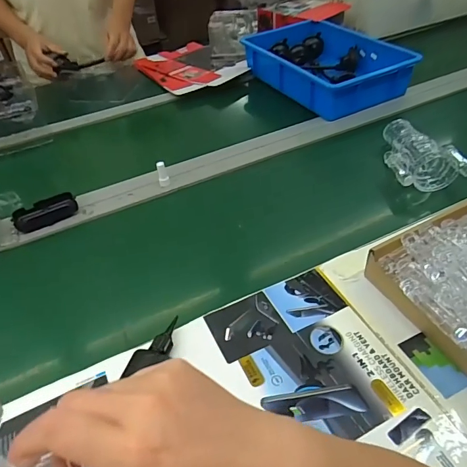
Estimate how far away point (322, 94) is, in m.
0.991
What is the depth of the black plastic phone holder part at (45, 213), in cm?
71.9
